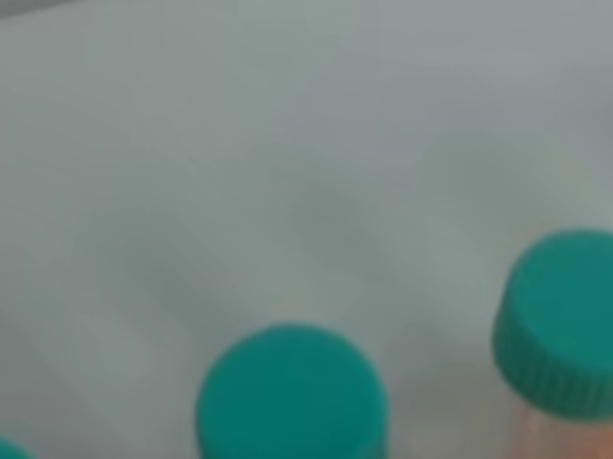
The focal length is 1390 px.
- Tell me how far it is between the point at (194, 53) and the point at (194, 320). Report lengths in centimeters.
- roughly 7.0 cm
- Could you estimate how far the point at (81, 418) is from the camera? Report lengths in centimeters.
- Close to 22.3 cm.
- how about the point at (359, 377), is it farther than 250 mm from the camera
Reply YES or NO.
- NO
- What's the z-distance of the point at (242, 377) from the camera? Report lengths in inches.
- The camera is 4.8 in from the point at (242, 377).
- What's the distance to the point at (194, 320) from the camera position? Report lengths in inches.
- The point at (194, 320) sits about 9.3 in away.
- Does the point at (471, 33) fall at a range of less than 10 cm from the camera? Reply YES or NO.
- NO
